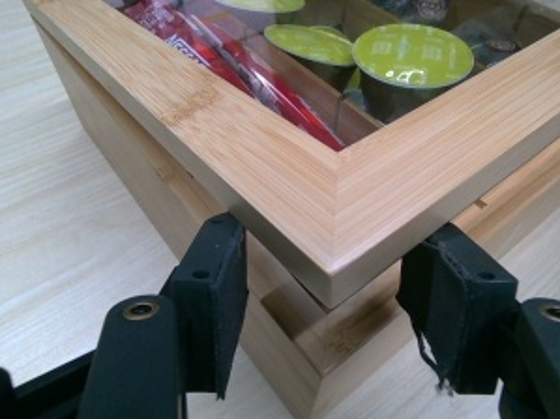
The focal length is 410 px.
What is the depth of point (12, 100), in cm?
27.9
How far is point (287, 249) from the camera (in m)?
0.08
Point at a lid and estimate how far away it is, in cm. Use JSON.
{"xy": [414, 57], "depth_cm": 17.7}
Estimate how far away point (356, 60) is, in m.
0.18
